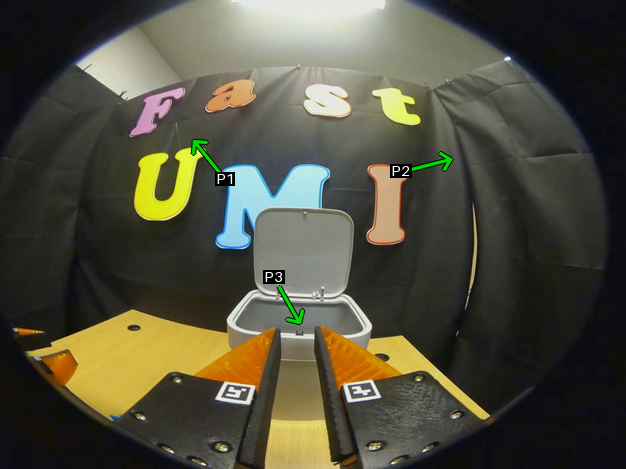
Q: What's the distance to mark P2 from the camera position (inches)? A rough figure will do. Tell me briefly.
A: I'd estimate 25 inches.
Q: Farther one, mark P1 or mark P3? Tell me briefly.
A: Farther: mark P1
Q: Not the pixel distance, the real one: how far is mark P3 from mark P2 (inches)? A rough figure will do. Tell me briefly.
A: ~33 inches
